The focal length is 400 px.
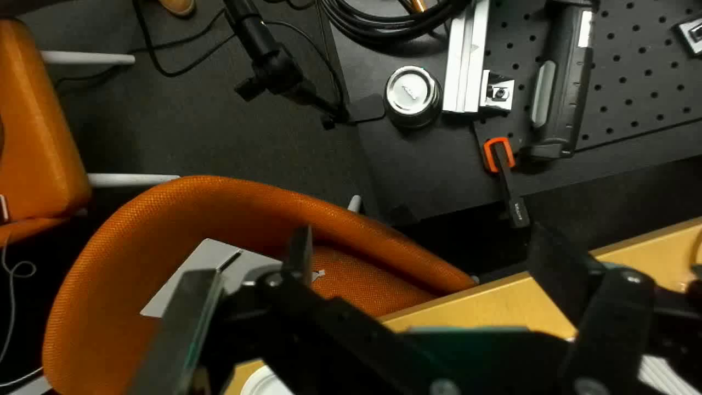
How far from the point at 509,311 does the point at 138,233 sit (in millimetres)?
573

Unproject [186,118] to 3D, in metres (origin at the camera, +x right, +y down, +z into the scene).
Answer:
(-0.617, -0.300, 1.514)

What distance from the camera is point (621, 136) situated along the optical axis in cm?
46.8

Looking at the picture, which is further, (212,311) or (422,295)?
(422,295)

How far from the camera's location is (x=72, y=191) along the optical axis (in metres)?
1.12

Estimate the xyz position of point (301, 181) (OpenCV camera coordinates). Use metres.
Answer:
(-0.173, -0.059, 1.432)

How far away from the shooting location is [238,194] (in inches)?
27.58

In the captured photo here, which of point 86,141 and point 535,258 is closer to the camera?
point 535,258

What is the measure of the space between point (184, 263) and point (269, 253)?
18.3cm

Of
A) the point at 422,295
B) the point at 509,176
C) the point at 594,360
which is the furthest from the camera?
the point at 422,295

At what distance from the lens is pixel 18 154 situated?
3.682 ft

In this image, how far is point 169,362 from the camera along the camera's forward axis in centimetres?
8.4

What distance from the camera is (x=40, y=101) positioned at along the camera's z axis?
1.12 metres

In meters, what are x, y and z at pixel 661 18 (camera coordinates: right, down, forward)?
(0.352, -0.204, 0.457)

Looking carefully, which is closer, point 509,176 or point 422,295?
point 509,176

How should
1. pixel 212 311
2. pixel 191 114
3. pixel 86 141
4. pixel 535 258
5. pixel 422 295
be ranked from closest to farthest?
pixel 212 311 < pixel 535 258 < pixel 422 295 < pixel 191 114 < pixel 86 141

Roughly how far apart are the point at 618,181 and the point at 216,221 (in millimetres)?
1136

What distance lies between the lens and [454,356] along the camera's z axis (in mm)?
87

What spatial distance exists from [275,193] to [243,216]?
0.07m

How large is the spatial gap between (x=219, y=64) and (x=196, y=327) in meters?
1.54

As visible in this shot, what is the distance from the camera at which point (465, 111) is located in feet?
1.54

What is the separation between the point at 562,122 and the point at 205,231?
0.58 meters

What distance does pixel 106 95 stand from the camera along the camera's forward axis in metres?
1.58
